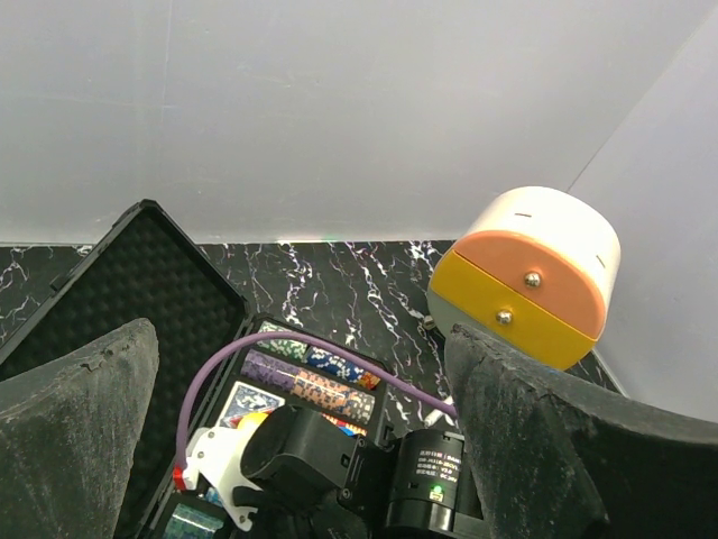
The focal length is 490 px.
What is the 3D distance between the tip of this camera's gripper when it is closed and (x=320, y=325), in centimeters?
62.0

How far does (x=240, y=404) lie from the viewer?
0.57 meters

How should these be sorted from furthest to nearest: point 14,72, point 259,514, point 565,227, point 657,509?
point 565,227 > point 14,72 > point 259,514 > point 657,509

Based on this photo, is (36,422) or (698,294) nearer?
(36,422)

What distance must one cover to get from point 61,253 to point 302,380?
0.42m

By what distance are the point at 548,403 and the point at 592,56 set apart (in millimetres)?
859

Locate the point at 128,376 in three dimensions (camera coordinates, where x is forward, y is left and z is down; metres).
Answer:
(0.119, 0.060, 0.028)

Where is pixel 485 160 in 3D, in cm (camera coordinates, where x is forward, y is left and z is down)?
(89.4, -22.2, -19.5)

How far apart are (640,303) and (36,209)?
3.270ft

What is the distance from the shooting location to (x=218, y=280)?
2.118 ft

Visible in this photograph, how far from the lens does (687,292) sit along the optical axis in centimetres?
81.7

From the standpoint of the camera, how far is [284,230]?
2.825 feet

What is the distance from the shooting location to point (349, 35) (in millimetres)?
649

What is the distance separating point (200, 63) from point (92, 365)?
1.975 feet

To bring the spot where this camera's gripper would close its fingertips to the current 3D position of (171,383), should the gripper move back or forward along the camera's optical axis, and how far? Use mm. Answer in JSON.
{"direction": "forward", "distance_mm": 400}

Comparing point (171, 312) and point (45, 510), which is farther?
point (171, 312)

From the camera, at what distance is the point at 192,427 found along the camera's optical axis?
533mm

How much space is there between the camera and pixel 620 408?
8.6 cm

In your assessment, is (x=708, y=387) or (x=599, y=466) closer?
(x=599, y=466)

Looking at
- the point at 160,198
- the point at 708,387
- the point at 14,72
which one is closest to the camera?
the point at 14,72

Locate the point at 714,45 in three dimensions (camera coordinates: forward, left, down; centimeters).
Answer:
(78.6, -53.0, -33.6)

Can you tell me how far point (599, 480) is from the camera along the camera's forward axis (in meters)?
0.08

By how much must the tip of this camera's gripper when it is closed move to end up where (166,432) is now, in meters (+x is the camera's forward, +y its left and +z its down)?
(0.374, 0.198, 0.164)

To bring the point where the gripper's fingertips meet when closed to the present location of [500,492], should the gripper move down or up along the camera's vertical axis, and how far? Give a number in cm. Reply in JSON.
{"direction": "down", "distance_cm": 3.0}

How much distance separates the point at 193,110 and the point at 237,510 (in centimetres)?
51.2

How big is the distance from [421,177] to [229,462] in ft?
2.08

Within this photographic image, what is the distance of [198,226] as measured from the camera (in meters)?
0.79
